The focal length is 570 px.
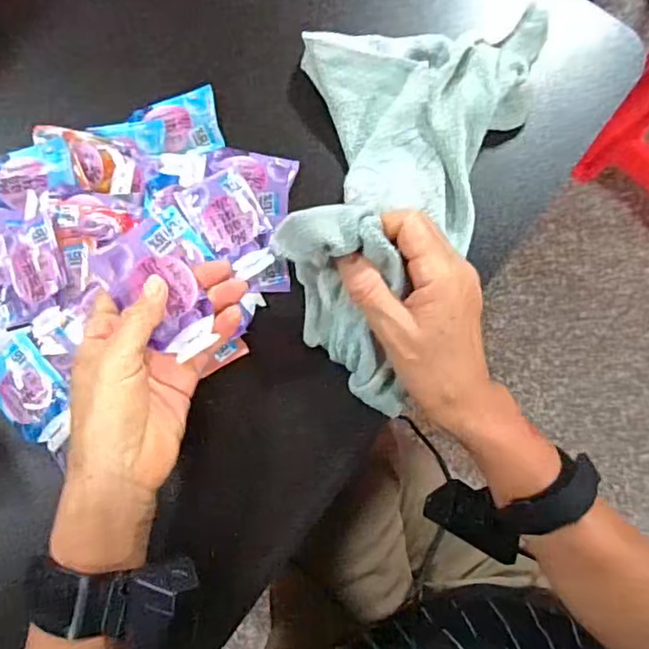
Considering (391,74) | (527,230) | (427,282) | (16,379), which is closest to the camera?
(427,282)

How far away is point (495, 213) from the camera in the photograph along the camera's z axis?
118.9 centimetres

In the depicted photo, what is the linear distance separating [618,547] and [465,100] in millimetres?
297

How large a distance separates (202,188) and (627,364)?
39.60 inches

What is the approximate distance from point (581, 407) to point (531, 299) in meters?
0.235

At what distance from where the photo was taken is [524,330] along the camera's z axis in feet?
3.792

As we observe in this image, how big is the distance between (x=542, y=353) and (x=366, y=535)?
77.1 centimetres

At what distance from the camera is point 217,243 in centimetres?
39.1

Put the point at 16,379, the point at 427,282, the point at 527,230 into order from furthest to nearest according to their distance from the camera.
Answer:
the point at 527,230 > the point at 16,379 > the point at 427,282

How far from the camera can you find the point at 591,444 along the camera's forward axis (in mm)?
1092

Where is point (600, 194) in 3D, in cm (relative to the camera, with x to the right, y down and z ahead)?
(56.9, -26.2, 122.6)

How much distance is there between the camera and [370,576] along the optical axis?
48.4 centimetres

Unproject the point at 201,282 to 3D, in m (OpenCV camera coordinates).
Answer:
(-0.073, -0.024, 0.341)

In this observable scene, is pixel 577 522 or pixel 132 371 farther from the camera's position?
pixel 577 522

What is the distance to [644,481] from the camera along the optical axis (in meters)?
1.070

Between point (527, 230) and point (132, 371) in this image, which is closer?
point (132, 371)

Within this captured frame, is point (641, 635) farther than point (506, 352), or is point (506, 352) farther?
point (506, 352)

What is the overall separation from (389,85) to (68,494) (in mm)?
337

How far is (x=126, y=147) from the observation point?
41.3 cm

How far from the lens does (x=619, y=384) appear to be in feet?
3.673

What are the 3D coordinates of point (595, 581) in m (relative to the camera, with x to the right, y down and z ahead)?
(0.168, 0.159, 0.339)

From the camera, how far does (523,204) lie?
119.6cm

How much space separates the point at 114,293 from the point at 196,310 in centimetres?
4.7
